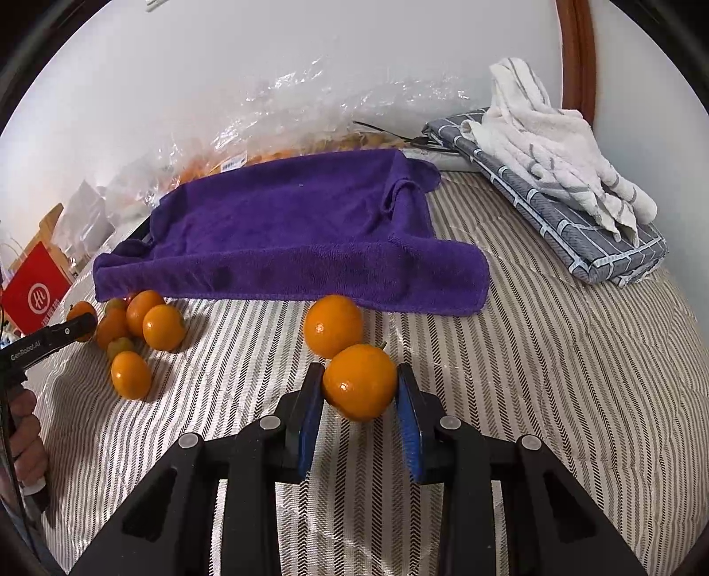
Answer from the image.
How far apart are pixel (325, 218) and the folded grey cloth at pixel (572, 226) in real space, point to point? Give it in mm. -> 216 millimetres
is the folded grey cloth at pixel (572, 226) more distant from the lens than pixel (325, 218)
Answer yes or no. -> No
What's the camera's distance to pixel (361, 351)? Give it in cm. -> 10.9 centimetres
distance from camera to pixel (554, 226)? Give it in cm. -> 17.3 centimetres
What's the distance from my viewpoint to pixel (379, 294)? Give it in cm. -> 16.5 centimetres
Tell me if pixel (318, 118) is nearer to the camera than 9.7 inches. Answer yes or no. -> No
